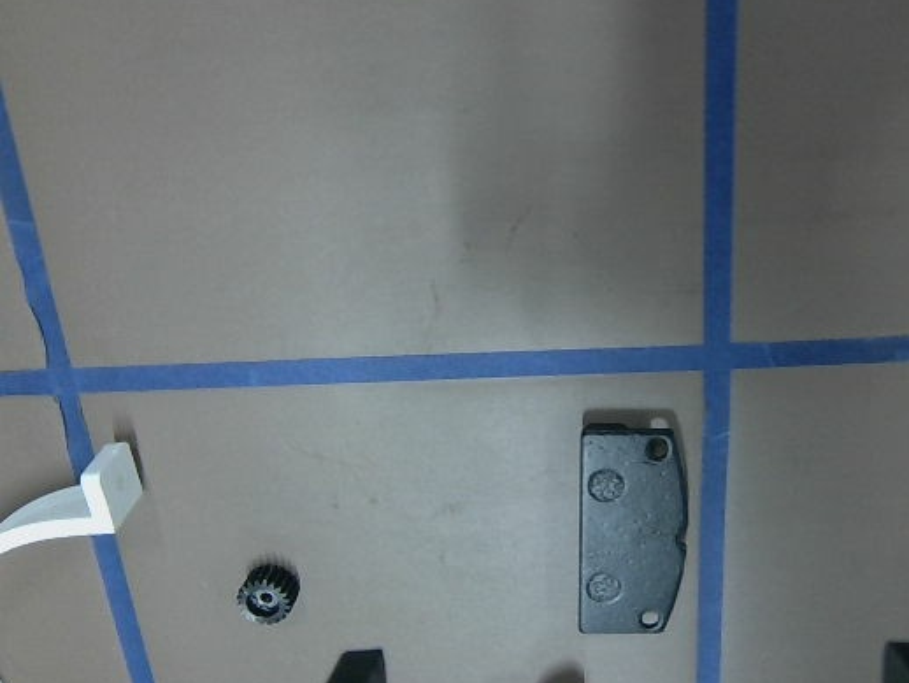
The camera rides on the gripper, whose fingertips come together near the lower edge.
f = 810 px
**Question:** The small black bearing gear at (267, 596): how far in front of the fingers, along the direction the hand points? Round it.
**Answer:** 6 in.

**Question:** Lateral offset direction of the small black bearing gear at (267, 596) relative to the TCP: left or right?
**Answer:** Left.

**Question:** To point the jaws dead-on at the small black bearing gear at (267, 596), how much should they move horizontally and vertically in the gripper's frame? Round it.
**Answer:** Left 5 in, then down 2 in.

